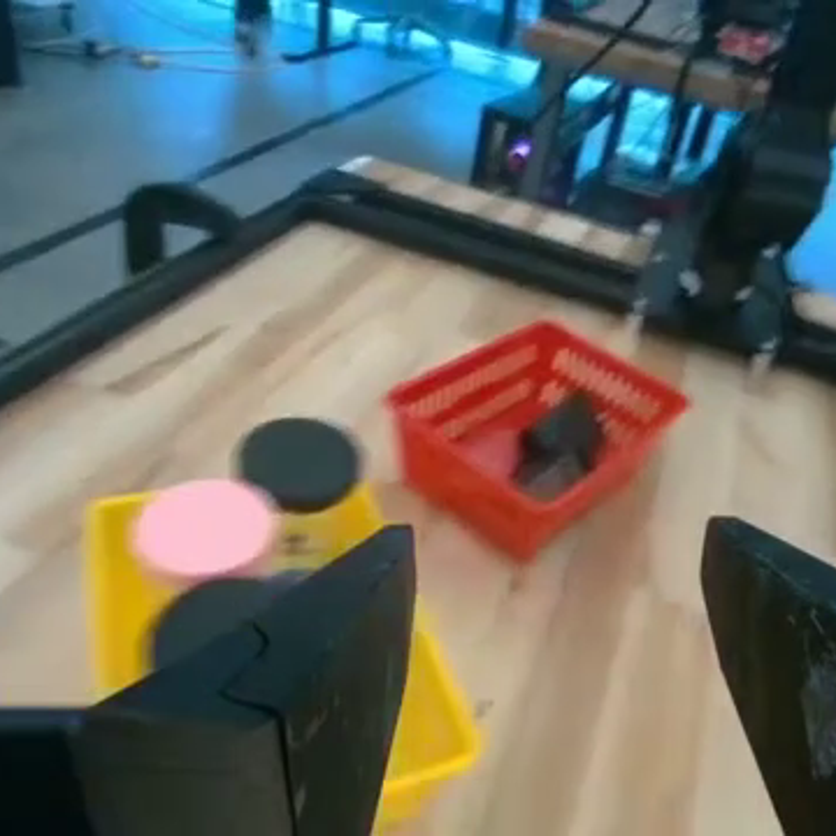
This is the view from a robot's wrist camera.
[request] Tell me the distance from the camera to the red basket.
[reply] 47.2 centimetres
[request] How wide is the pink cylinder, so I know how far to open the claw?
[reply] 4.4 centimetres
